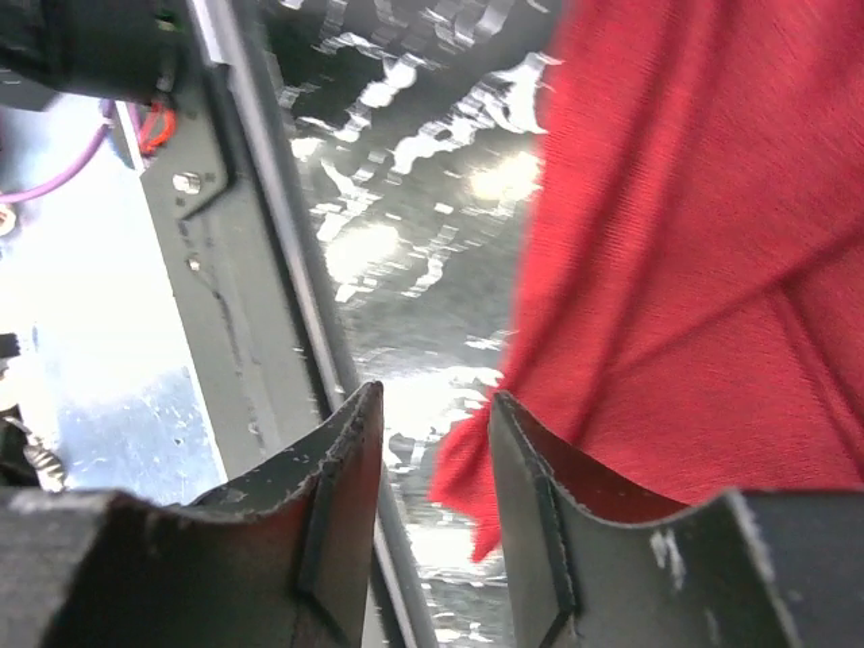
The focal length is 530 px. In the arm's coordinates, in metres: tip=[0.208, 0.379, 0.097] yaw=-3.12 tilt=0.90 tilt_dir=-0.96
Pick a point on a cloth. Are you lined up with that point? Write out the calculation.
Cloth: pixel (689, 343)
Spot straight below the gripper: (520, 361)
Offset right in the image ≈ 0.054 m
Offset up in the image ≈ 0.010 m
Image right, in the arm's axes = (cos(yaw), sin(yaw)) = (cos(-3.12), sin(-3.12)) = (-1.000, -0.022)
Image up, in the arm's axes = (-sin(yaw), cos(yaw)) = (0.022, -1.000)
Move = offset right × image right + offset up × image up = 0.054 × (-1.000, -0.022) + 0.010 × (0.022, -1.000) = (-0.054, -0.011) m
New position = tip + move = (0.208, 0.379) + (-0.054, -0.011) = (0.154, 0.368) m
Length of the move = √((-0.054)² + (-0.011)²) = 0.055 m
Lined up (within 0.02 m)? 0.055 ≥ 0.02, so no
